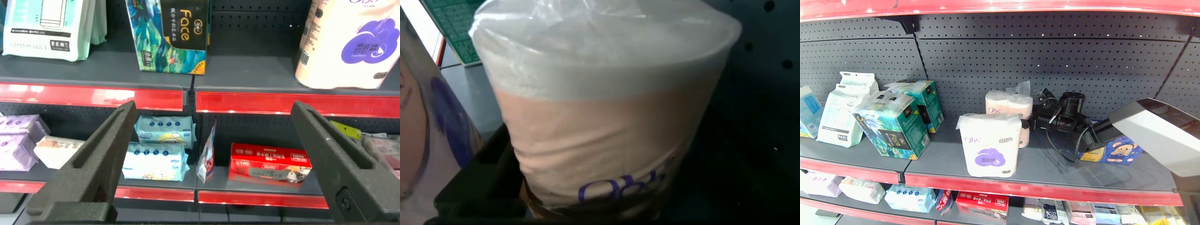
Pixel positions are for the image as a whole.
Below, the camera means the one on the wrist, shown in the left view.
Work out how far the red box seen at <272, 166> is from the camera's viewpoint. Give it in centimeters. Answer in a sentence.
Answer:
The estimated depth of the red box seen at <272, 166> from the camera is 62.5 centimeters.
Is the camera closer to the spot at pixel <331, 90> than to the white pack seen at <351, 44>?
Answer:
no
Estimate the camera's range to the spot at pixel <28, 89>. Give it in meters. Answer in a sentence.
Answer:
In camera coordinates, the spot at pixel <28, 89> has a depth of 0.409 meters.
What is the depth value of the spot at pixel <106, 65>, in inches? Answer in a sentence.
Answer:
Seen from the camera, the spot at pixel <106, 65> lies at a depth of 17.7 inches.
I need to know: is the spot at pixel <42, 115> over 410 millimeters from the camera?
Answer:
yes
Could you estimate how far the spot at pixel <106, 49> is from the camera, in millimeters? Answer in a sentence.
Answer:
The estimated depth of the spot at pixel <106, 49> from the camera is 509 millimeters.
